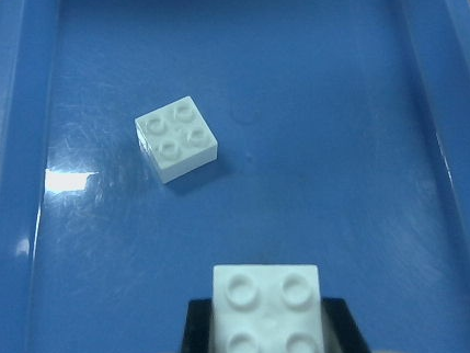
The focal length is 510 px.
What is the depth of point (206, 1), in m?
0.323
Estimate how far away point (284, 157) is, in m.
0.278
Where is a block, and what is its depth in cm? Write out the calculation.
Pixel: (174, 135)
Opposite edges: (161, 107), (191, 170)
Size in pixels = sqrt((191 - 161)^2 + (170 - 107)^2) = 70 px
Actual size: about 3.6 cm
Distance from the camera = focal length * actual size / size in pixels = 510 * 3.6 / 70 = 26.2 cm
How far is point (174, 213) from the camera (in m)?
0.260
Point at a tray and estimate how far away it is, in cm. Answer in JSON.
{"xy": [312, 21], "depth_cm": 32.0}
